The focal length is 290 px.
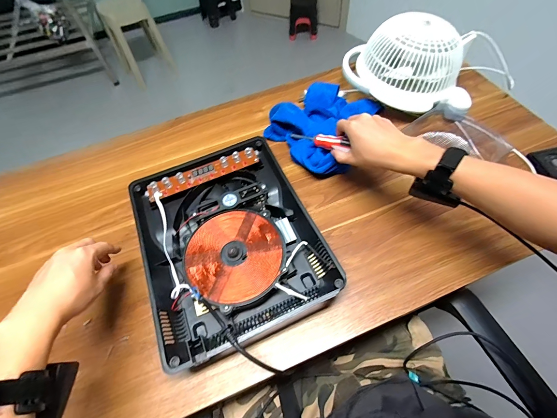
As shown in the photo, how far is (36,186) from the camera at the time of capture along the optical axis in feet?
2.100

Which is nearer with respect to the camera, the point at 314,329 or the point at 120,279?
the point at 314,329

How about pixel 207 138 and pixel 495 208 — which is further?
pixel 207 138

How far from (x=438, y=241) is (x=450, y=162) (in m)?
0.174

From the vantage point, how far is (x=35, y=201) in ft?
2.035

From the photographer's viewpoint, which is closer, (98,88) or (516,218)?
(516,218)

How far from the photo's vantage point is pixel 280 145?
634 mm

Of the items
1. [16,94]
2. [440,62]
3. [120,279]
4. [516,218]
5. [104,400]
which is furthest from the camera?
[16,94]

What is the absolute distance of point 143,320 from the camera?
46.3 cm

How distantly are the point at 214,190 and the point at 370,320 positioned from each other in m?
0.350

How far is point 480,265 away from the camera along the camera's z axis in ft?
1.547

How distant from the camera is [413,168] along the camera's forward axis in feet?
1.345

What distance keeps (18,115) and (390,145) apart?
8.523 ft

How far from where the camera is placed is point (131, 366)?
42.8 centimetres

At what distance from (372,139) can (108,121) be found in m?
2.286

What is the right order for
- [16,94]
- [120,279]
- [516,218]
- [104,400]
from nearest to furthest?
[516,218] → [104,400] → [120,279] → [16,94]

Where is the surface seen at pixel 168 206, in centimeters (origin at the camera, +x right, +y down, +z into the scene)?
(-20.8, -0.4, 54.1)

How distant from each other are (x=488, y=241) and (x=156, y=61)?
88.31 inches

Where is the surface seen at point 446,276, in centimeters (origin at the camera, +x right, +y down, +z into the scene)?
(26.9, 10.9, 46.3)

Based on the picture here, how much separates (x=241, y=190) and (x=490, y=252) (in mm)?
437

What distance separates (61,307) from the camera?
32.2 cm

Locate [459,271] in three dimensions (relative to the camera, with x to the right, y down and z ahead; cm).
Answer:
(29.1, 10.1, 46.4)

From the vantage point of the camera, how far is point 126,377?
0.422 m
